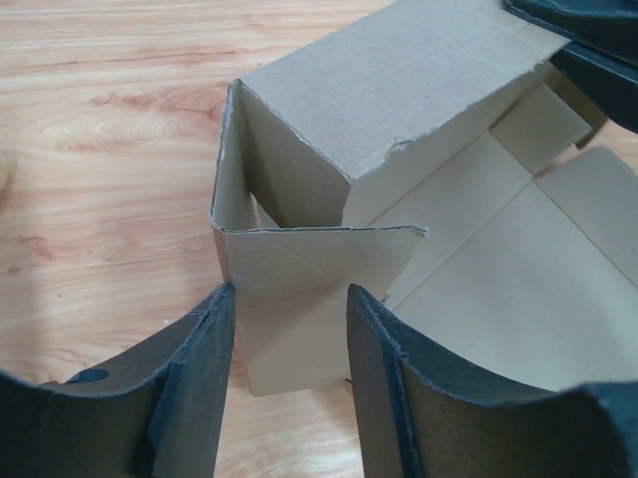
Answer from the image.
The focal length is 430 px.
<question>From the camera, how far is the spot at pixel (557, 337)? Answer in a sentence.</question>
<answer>The distance from the camera to the spot at pixel (557, 337) is 32.6 centimetres.</answer>
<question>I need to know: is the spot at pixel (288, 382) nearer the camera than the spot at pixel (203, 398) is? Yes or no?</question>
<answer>no</answer>
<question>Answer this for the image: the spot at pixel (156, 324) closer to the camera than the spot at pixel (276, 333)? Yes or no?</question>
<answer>no</answer>
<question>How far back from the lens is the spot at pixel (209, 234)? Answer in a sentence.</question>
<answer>The distance from the camera to the spot at pixel (209, 234) comes out to 30.5 centimetres.</answer>
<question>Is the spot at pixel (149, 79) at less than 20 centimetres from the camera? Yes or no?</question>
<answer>no</answer>
